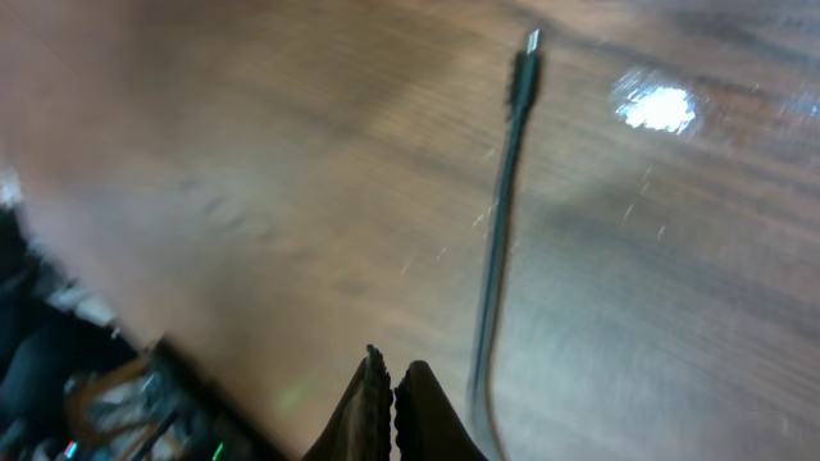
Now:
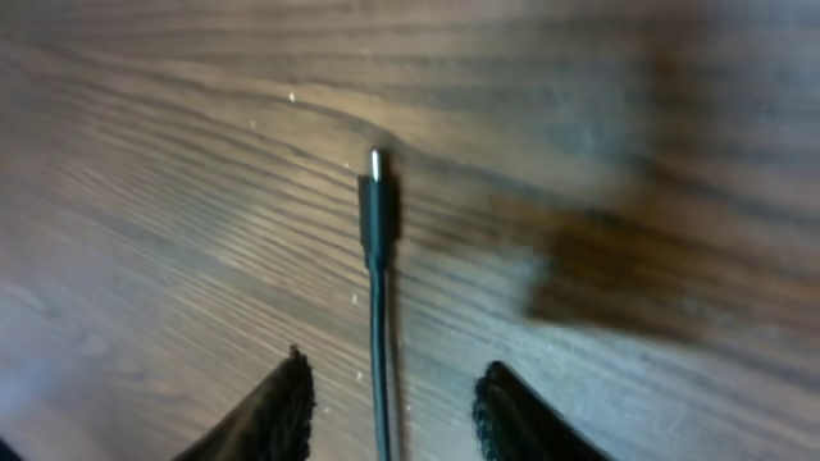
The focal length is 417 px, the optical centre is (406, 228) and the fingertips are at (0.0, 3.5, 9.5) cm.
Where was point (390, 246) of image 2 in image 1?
[532, 104]
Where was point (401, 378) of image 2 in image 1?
[513, 222]
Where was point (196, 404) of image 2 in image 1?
[317, 257]
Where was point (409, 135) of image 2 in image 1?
[567, 17]
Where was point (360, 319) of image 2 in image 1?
[485, 175]
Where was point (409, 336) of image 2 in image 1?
[528, 185]
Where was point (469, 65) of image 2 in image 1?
out of view
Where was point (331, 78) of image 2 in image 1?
out of view
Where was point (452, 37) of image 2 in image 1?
out of view
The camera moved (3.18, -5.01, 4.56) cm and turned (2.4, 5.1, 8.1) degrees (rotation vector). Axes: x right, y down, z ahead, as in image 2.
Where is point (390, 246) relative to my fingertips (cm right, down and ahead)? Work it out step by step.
In image 1: (532, 104)
Lens distortion: small
Corrected for the turn = (532, 104) rotated by (-2.4, -5.1, -8.1) degrees = (475, 112)
Disparity in y = 112 - 246 = -134 px
Pixels from centre = 112 - 228 = -116 px
Depth = (focal length * move down - pixels from centre * move ahead) / disparity = (417 * (-5.01) - (-116) * 4.56) / (-134) = (-2089.17 - (-528.96)) / (-134) = -1560.21 / (-134) = 11.6 cm
Right of the camera = (x - centre x) * depth / focal length = (390 - 406) * 11.6 / 417 = -0.4 cm
Down from the camera = (y - centre y) * depth / focal length = (246 - 228) * 11.6 / 417 = 0.5 cm
Offset = (right, down, depth) - fingertips = (-0.4, 0.5, 11.6) - (0.0, 3.5, 9.5) = (-0.4, -3.0, 2.1) cm
Between the fingers? no
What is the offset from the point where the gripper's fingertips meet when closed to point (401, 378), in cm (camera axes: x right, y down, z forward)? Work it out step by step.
In image 1: (513, 222)
Lens distortion: small
Corrected for the turn = (513, 222) rotated by (-2.4, -5.1, -8.1) degrees = (474, 227)
Disparity in y = 227 - 378 = -151 px
Pixels from centre = 227 - 228 = -1 px
Depth = (focal length * move down - pixels from centre * move ahead) / disparity = (417 * (-5.01) - (-1) * 4.56) / (-151) = (-2089.17 - (-4.56)) / (-151) = -2084.61 / (-151) = 13.8 cm
Right of the camera = (x - centre x) * depth / focal length = (401 - 406) * 13.8 / 417 = -0.2 cm
Down from the camera = (y - centre y) * depth / focal length = (378 - 228) * 13.8 / 417 = 5.0 cm
Offset = (right, down, depth) - fingertips = (-0.2, 5.0, 13.8) - (0.0, 3.5, 9.5) = (-0.2, 1.5, 4.3) cm
Between the fingers? no
